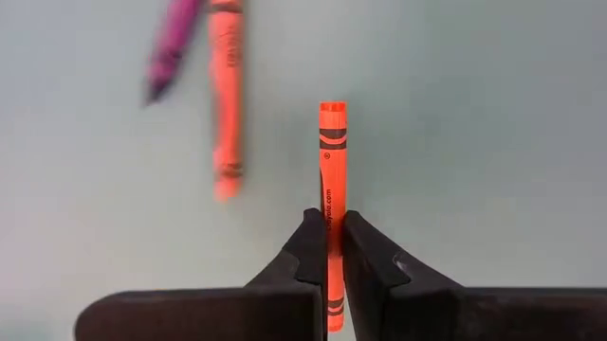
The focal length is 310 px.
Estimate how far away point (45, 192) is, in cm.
17.2
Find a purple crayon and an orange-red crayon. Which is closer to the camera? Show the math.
Purple crayon: pixel (167, 53), depth ≈ 13.4 cm
Orange-red crayon: pixel (336, 151), depth ≈ 9.5 cm
Compare the depths: 9.5 < 13.4
Answer: orange-red crayon
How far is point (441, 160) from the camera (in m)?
0.13
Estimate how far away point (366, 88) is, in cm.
12.4
